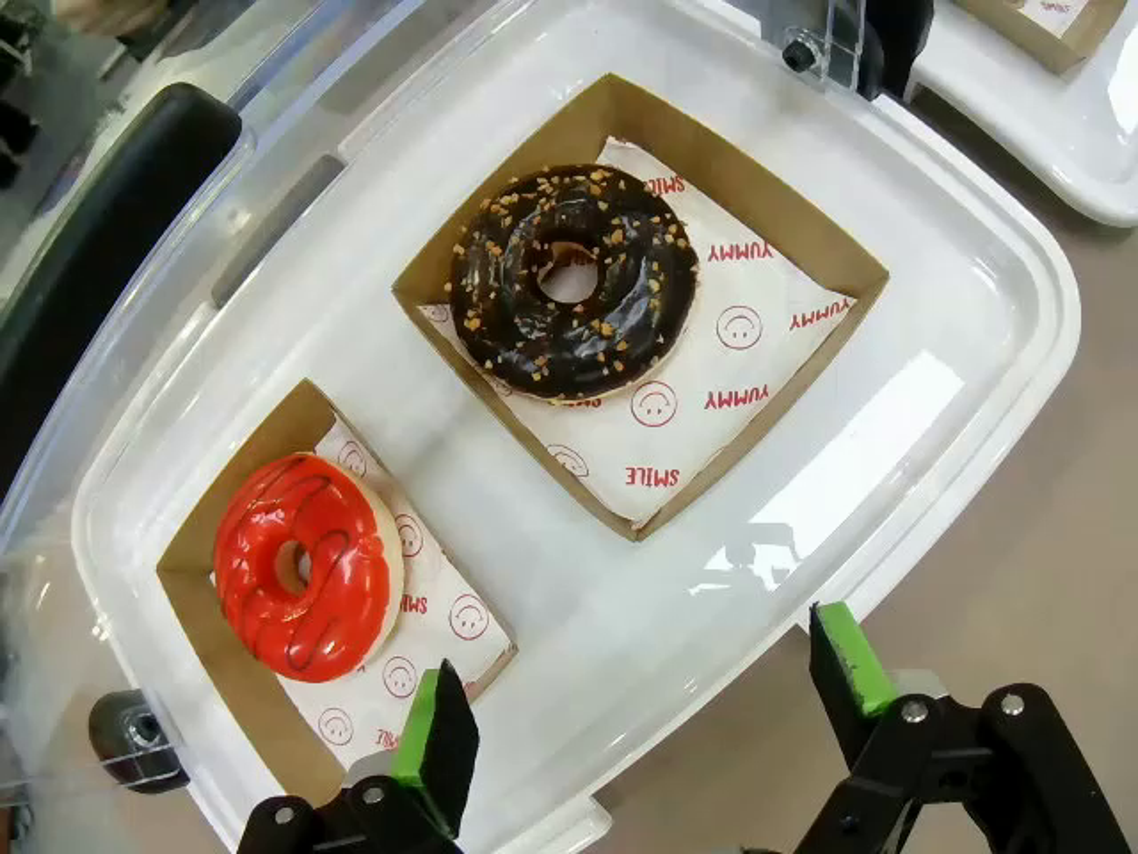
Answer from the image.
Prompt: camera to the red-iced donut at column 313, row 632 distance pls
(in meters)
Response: Around 0.228 meters.

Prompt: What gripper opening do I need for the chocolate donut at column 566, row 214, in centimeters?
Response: Around 9.1 centimeters.

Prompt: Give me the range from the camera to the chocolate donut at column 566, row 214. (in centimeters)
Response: Around 23.8 centimeters.

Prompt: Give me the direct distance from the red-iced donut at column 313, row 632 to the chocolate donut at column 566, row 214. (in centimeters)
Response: Around 18.7 centimeters.

